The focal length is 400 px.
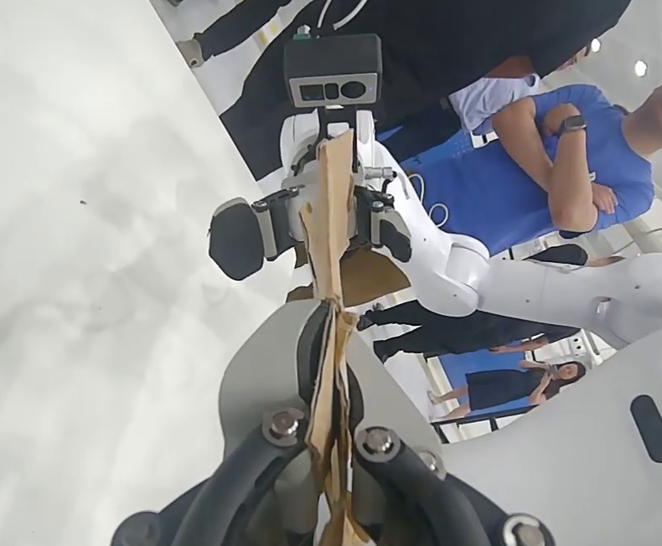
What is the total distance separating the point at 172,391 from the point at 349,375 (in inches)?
14.58

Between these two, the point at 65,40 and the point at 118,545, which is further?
the point at 65,40

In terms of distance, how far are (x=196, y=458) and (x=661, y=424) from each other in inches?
18.18

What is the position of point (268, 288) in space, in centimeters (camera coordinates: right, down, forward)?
(-10.7, 2.7, 69.3)

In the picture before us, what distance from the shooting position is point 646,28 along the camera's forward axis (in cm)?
440.6

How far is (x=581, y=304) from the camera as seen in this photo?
550mm

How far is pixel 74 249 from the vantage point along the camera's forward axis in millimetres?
370

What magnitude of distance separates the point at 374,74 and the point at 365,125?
0.136 meters

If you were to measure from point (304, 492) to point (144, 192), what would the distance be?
0.473 metres

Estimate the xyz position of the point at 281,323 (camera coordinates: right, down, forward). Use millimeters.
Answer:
(-15, 15, 121)

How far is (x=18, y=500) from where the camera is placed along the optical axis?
0.823 ft

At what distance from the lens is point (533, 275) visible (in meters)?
0.583

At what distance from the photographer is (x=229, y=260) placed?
294 mm

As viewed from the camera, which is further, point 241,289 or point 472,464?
point 241,289

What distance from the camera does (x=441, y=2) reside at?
963mm

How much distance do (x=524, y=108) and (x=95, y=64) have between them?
102.9cm

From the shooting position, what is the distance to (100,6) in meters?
0.510

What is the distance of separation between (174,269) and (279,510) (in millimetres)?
448

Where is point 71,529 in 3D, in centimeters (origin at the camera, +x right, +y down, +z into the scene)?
(-20.0, 19.4, 27.4)

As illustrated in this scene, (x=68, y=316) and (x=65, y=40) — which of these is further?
(x=65, y=40)

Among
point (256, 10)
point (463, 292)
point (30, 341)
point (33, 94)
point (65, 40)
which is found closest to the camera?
point (30, 341)

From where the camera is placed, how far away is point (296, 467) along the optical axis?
0.083 metres

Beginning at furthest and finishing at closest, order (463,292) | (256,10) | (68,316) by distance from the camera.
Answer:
(256,10)
(463,292)
(68,316)
